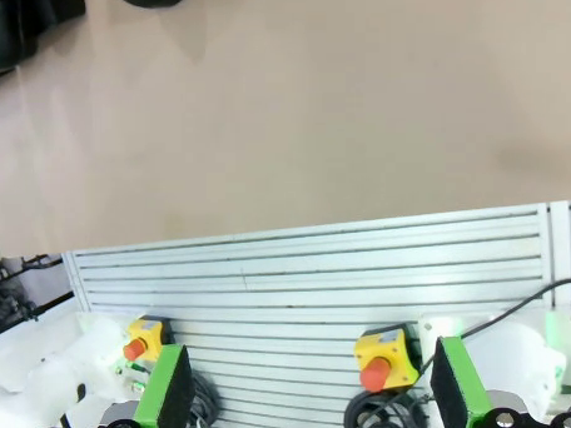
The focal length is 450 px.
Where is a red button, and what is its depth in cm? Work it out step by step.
Pixel: (376, 372)
Endpoints: (367, 390), (382, 358)
Size in pixels = sqrt((382 - 367)^2 + (390 - 358)^2) = 35 px
Actual size ≈ 4.9 cm
Distance = focal length * actual size / size in pixels = 450 * 4.9 / 35 = 63.0 cm
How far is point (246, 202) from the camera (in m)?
0.546
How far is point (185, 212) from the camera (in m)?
0.592
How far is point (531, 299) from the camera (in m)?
0.553
